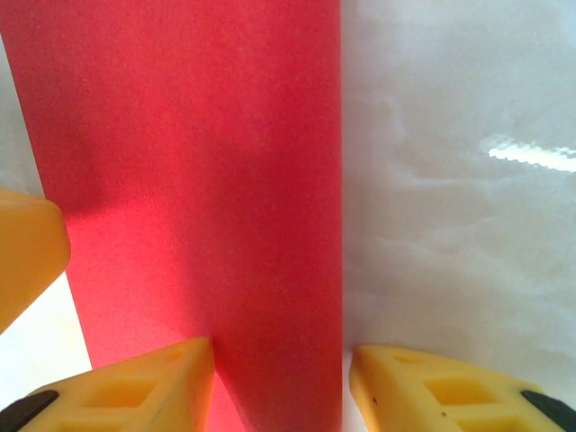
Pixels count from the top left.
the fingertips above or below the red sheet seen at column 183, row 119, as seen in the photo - Below
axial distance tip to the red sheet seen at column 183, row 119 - 1.0 cm
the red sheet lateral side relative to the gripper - Left
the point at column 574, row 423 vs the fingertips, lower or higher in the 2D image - Lower
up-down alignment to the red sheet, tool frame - Up 5.9 cm
